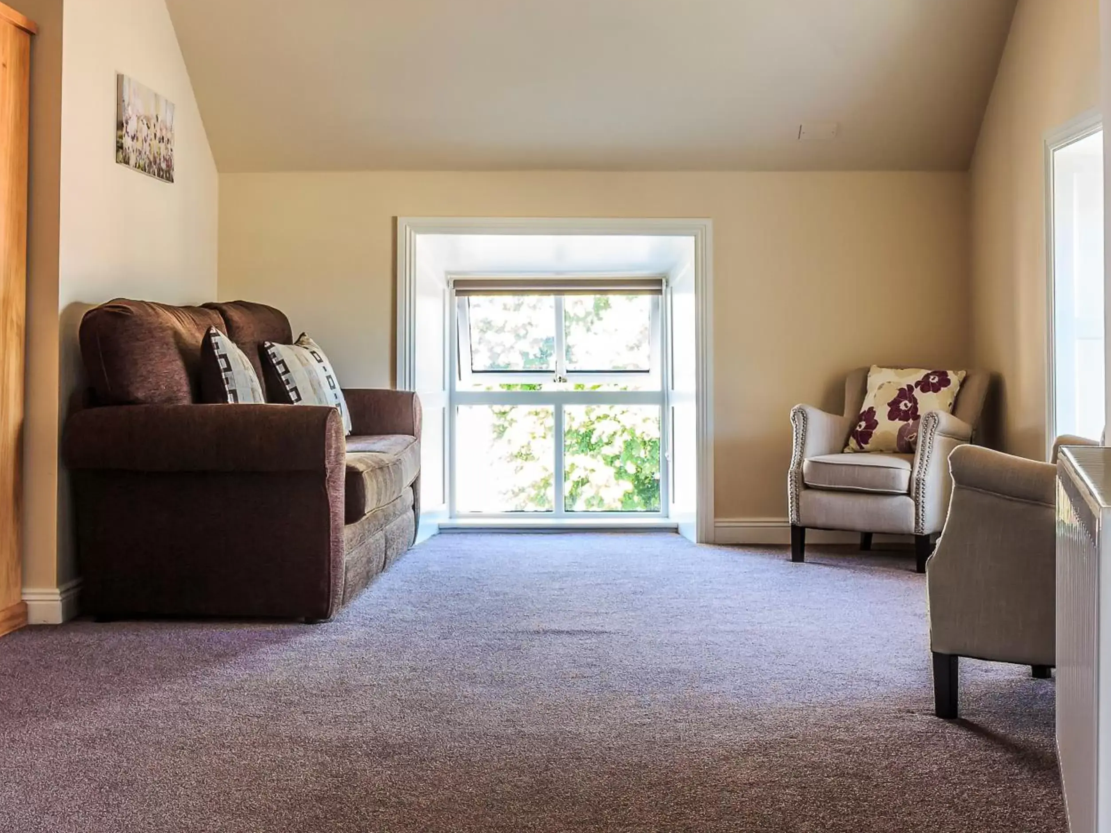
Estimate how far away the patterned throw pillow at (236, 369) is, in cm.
354.3
